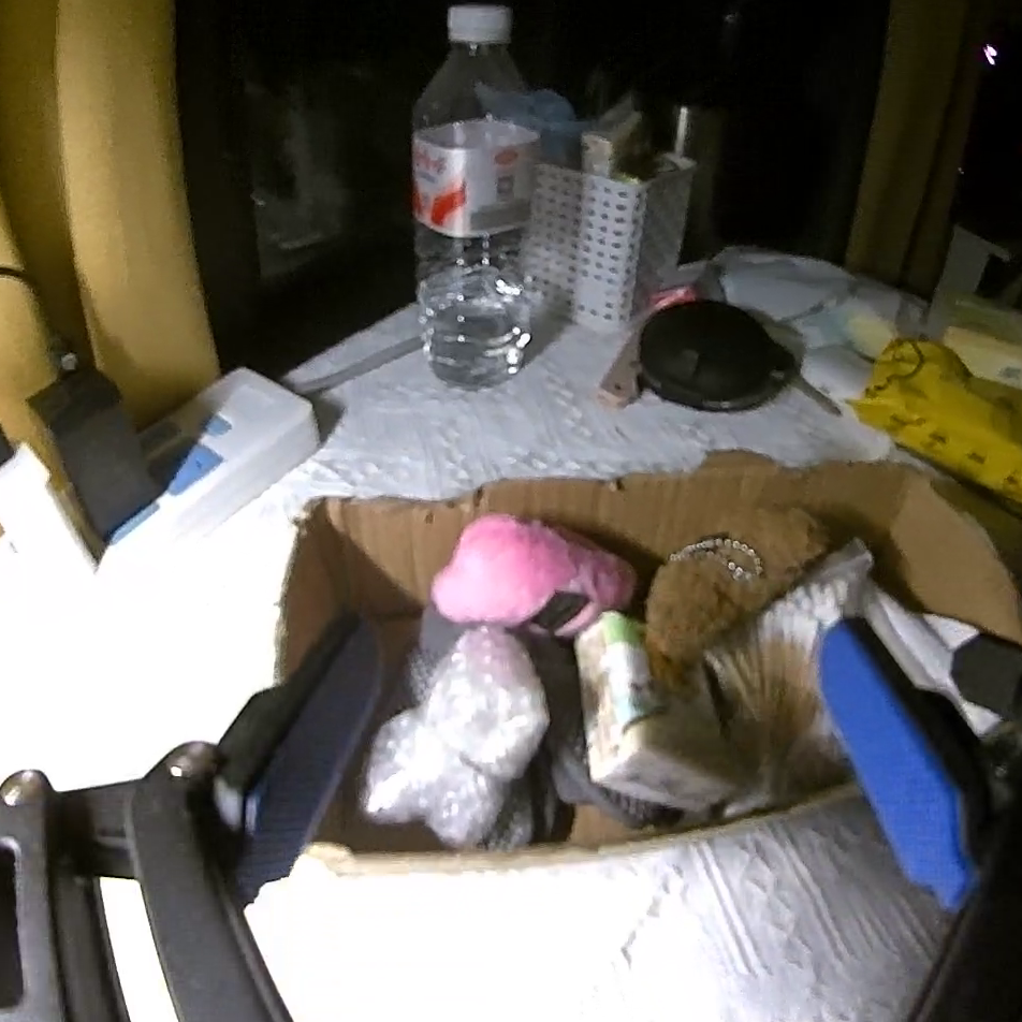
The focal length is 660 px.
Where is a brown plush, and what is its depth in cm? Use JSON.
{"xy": [711, 609], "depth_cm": 21.7}
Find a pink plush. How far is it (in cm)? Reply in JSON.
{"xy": [528, 571], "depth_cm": 21.5}
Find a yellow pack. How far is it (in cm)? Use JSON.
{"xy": [962, 415], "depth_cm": 34.6}
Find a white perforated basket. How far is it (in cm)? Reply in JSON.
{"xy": [609, 233], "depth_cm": 42.0}
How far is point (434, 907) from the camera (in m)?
0.175
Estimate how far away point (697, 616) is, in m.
0.217
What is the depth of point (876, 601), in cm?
24.0
